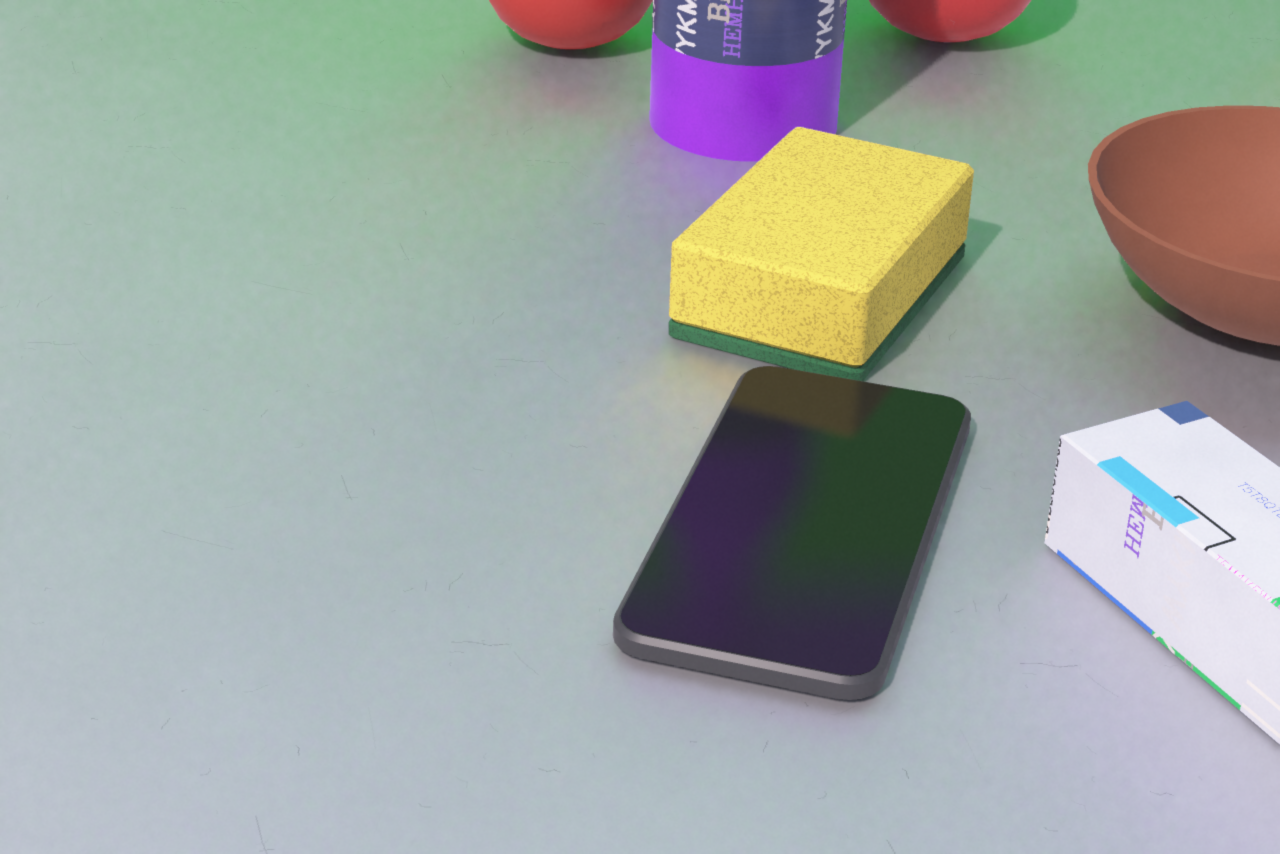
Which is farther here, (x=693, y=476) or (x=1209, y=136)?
(x=1209, y=136)

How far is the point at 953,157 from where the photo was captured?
90.6cm

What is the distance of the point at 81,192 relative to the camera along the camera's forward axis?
858mm

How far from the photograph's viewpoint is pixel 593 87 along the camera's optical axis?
955mm

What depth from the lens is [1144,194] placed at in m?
0.83

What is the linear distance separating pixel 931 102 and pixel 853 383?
252 millimetres

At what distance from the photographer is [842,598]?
63.6 cm

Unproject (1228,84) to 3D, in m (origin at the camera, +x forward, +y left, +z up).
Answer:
(0.977, -0.251, 0.146)

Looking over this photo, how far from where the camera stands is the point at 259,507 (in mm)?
681

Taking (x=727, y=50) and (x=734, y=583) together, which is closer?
(x=734, y=583)

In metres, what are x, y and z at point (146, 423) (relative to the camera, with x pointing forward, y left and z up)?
(0.720, 0.155, 0.001)

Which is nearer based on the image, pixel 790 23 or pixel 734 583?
pixel 734 583

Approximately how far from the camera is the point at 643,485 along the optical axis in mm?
697

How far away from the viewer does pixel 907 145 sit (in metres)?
0.92

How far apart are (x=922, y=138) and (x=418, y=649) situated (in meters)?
0.39

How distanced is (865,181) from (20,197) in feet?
1.03

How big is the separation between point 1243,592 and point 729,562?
0.14 m
